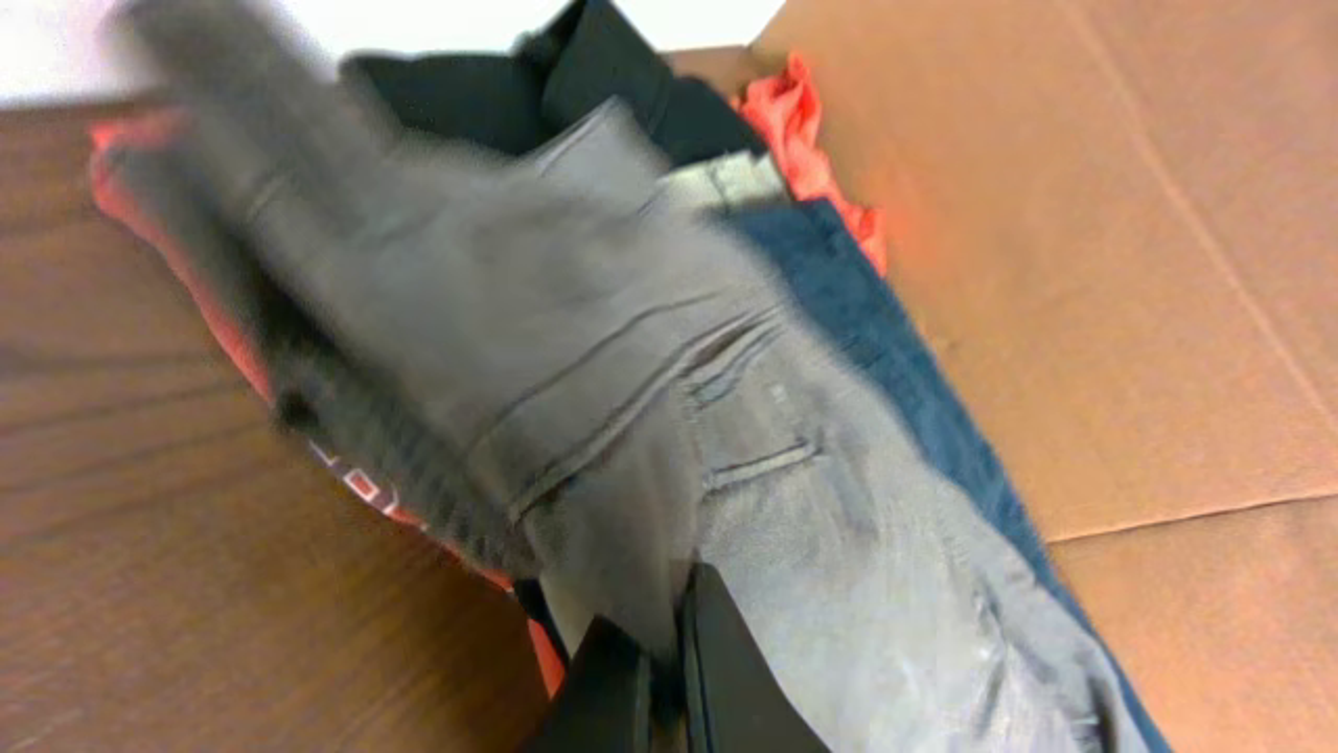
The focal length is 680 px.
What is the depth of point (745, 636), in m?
0.075
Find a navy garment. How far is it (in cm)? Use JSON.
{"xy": [801, 237], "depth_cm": 35.7}
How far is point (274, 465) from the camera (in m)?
0.245
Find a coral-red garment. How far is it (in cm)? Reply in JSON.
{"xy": [778, 105], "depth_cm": 44.1}
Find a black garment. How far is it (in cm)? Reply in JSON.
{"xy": [494, 101], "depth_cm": 32.9}
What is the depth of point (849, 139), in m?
0.464
